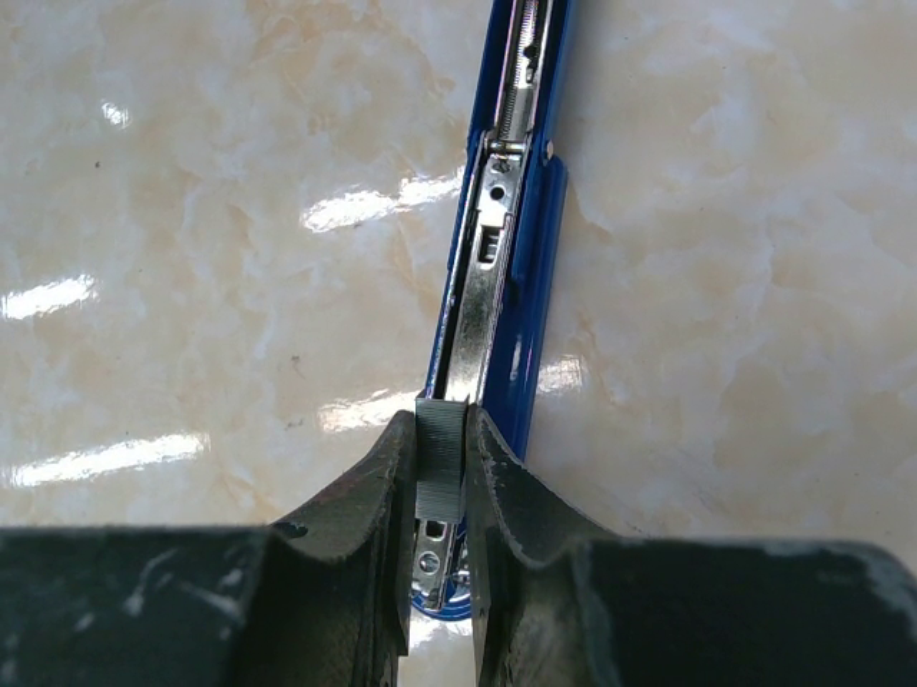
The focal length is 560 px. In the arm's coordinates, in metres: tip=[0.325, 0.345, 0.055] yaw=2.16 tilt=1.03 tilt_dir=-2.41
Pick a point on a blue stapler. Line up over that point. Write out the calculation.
Blue stapler: pixel (489, 339)
Spot straight below the gripper: (444, 424)
Gap right in the picture ≈ 0.011 m
Gap up in the picture ≈ 0.023 m
Picture right, in the arm's axes = (cos(yaw), sin(yaw)) = (cos(2.16), sin(2.16)) = (-0.556, 0.831)
Picture up, in the arm's axes = (-sin(yaw), cos(yaw)) = (-0.831, -0.556)
Move = gap right × picture right + gap up × picture up = 0.011 × (-0.556, 0.831) + 0.023 × (-0.831, -0.556) = (-0.025, -0.004) m
Target = tip + move = (0.325, 0.345) + (-0.025, -0.004) = (0.300, 0.341) m
Distance to move = √((-0.025)² + (-0.004)²) = 0.025 m
Lined up before the move (within 0.02 m)? 0.025 ≥ 0.02, so no
